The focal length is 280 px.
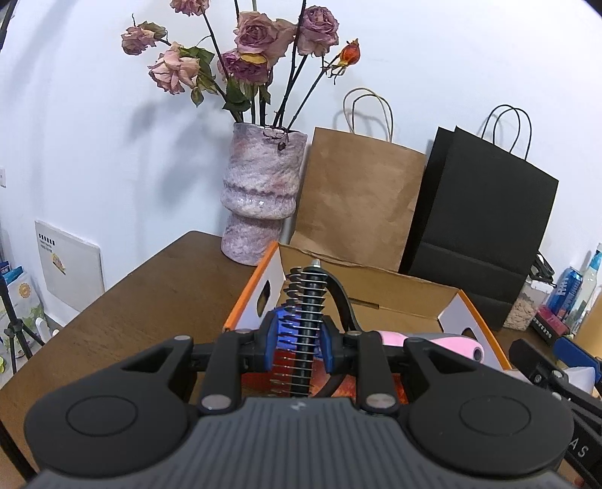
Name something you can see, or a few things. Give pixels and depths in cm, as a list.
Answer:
- desk (151, 293): 35.3 cm
- black bag (485, 226): 40.1 cm
- brown bag (358, 199): 46.7 cm
- vase (260, 196): 43.1 cm
- open cardboard box (406, 301): 44.5 cm
- brush (307, 331): 14.0 cm

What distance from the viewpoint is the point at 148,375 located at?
6.5 cm

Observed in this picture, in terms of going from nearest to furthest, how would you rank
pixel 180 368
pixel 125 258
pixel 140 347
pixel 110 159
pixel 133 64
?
pixel 180 368 < pixel 140 347 < pixel 133 64 < pixel 110 159 < pixel 125 258

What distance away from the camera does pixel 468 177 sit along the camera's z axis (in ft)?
1.26

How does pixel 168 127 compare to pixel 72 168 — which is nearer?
pixel 168 127

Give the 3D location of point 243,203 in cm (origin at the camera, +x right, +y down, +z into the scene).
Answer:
(-8.7, -7.5, 43.2)

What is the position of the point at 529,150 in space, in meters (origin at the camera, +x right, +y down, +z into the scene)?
(0.499, -0.219, 0.424)

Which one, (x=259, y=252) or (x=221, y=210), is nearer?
(x=259, y=252)

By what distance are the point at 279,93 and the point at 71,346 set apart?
1.731ft

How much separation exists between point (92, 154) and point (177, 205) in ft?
1.08

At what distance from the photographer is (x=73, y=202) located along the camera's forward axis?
2.137ft

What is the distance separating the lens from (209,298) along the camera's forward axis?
381 mm

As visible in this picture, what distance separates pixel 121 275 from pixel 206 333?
572 millimetres

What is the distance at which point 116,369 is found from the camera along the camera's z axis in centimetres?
6.4

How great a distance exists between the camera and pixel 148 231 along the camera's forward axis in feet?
2.09

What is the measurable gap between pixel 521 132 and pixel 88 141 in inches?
41.96

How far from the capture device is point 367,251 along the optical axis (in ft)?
1.58

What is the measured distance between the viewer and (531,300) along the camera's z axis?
43.1 centimetres
